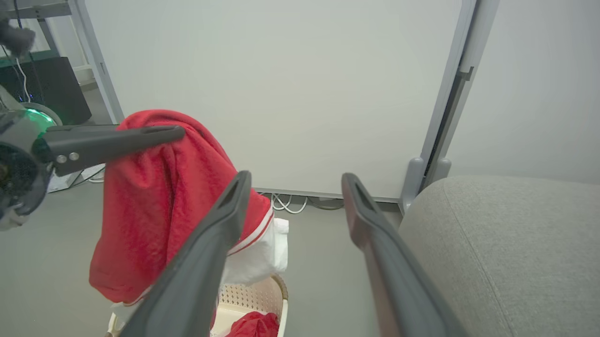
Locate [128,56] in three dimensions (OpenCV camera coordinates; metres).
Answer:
(-0.488, -0.317, 0.641)

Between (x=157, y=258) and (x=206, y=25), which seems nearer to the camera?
(x=157, y=258)

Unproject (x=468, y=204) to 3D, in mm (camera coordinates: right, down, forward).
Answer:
(266, 59, 350)

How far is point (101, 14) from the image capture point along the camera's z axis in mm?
590

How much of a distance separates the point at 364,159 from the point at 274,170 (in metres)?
0.295

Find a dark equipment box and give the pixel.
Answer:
[52, 94]

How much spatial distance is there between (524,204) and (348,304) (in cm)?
42.0

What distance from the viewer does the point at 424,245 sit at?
367 millimetres

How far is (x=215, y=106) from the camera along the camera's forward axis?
68.3cm

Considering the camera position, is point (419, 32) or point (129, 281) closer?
point (129, 281)

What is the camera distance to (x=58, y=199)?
90.2cm

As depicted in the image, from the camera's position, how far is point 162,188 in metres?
0.169

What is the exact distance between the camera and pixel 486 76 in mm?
538

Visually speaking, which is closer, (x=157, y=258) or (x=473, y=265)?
(x=157, y=258)

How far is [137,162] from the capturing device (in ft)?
0.515

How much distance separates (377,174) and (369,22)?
0.426 m

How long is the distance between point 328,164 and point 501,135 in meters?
0.484

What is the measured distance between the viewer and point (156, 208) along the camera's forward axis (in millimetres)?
167
